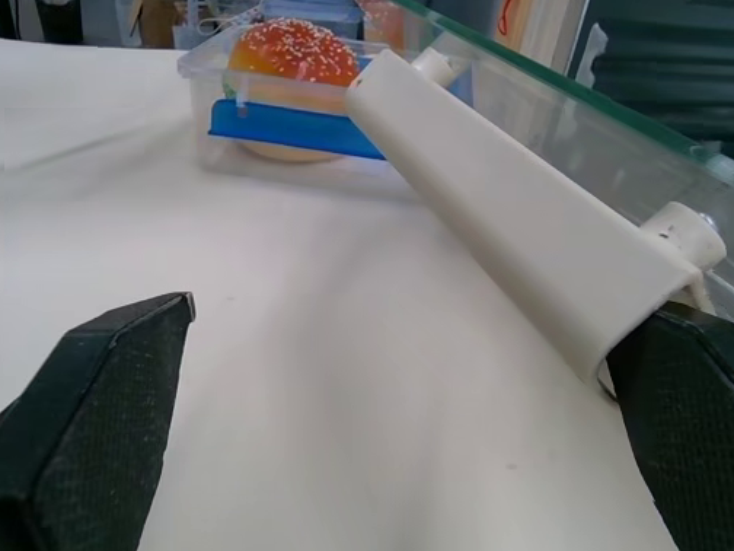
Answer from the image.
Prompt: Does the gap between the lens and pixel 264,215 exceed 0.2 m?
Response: yes

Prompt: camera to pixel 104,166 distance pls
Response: about 0.360 m

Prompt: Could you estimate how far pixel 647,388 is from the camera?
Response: about 0.082 m

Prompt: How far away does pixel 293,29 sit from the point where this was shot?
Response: about 0.374 m

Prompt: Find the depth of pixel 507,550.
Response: about 0.174 m

